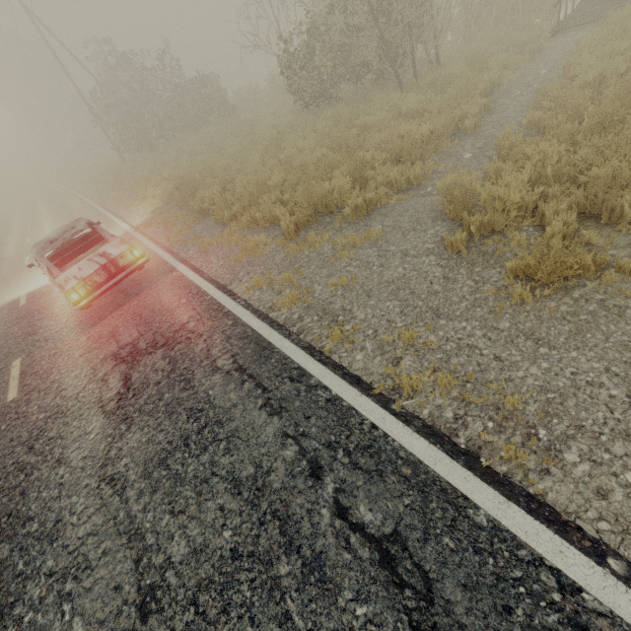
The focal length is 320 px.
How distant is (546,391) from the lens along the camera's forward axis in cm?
277

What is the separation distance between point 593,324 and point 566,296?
438mm

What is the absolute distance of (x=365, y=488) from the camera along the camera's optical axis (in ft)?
8.36

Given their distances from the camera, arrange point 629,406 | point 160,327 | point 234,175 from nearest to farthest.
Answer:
point 629,406
point 160,327
point 234,175

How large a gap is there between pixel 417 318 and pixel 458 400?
1.19 metres

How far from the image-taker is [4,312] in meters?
9.01

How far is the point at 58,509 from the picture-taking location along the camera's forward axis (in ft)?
11.1

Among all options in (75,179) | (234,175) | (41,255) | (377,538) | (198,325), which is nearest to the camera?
(377,538)

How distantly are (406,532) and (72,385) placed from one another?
5298 mm

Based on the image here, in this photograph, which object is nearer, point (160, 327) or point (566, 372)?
point (566, 372)

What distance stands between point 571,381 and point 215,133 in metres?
22.7

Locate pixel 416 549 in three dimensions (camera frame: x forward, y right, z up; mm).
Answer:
(2162, 693, -1605)

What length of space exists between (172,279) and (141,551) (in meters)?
5.19

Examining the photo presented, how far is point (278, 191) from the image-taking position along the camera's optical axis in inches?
308

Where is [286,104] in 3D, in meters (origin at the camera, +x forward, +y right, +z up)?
(17.28, -1.59, 11.58)

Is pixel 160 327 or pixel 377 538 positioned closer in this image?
pixel 377 538

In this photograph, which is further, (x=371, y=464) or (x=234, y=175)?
(x=234, y=175)

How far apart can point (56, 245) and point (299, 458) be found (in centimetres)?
692

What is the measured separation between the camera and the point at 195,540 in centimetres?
266

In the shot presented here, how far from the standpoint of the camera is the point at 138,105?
2372 cm

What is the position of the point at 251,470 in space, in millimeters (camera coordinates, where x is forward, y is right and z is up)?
(2965, -598, -1459)
